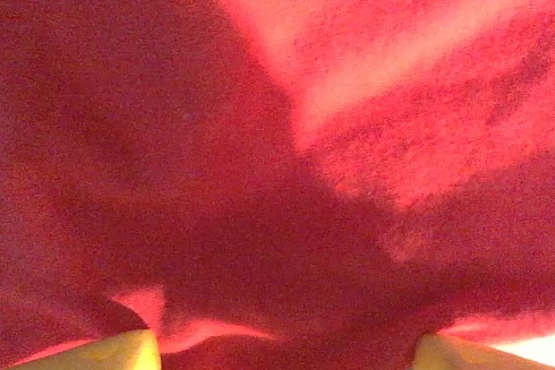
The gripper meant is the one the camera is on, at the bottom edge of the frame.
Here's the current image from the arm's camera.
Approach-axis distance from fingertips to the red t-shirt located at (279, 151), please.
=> 1.8 centimeters.
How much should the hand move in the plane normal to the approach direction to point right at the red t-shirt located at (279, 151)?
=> Left by 0.1 centimeters, up by 3.9 centimeters.
